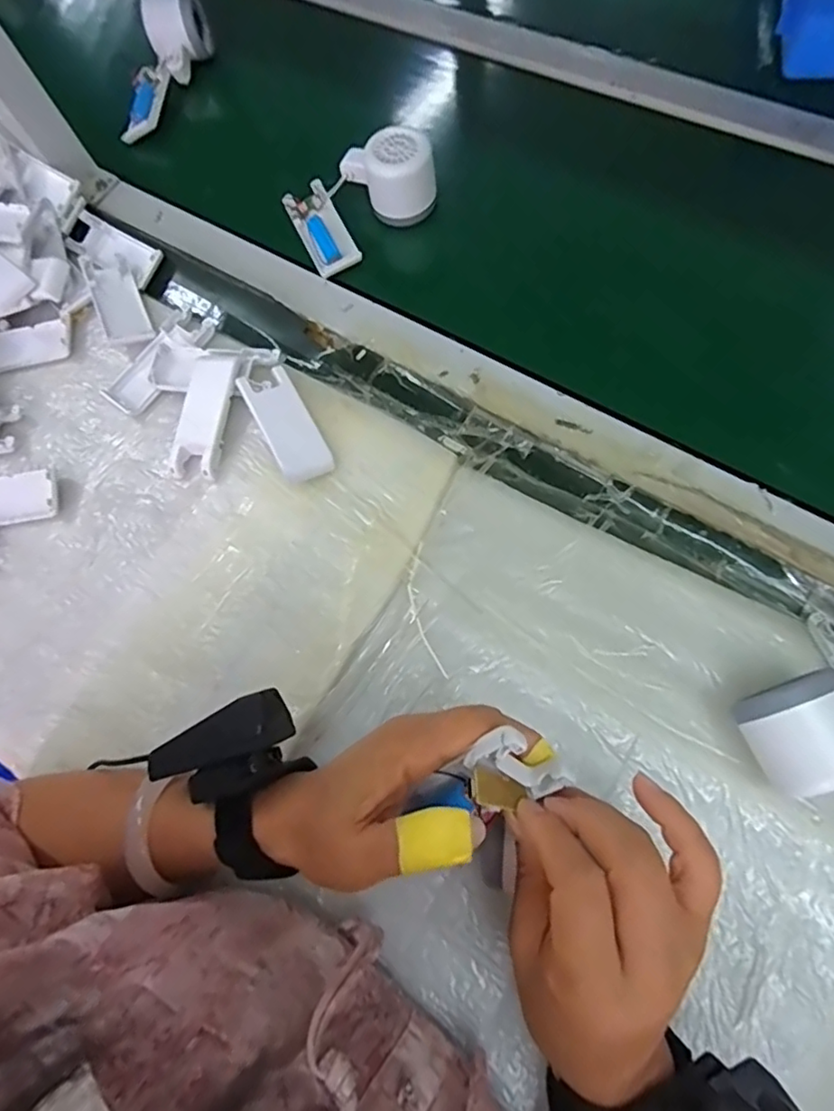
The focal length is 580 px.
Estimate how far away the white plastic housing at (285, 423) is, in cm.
44.2
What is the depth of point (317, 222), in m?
0.511
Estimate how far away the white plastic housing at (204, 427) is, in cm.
45.0
